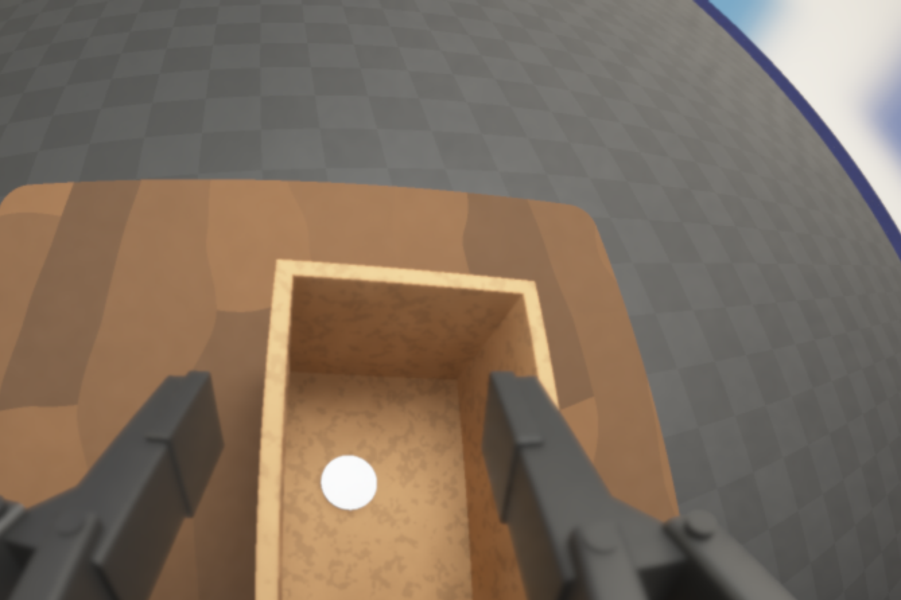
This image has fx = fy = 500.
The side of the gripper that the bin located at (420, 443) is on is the right.
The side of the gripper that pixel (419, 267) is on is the right.
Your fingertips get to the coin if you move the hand 0.5 centimeters left, 5.9 centimeters down and 4.6 centimeters forward.
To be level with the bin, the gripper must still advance 6.3 centimeters.
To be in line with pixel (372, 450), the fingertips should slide 0.3 centimeters right.
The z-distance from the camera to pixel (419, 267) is 22.2 centimeters.
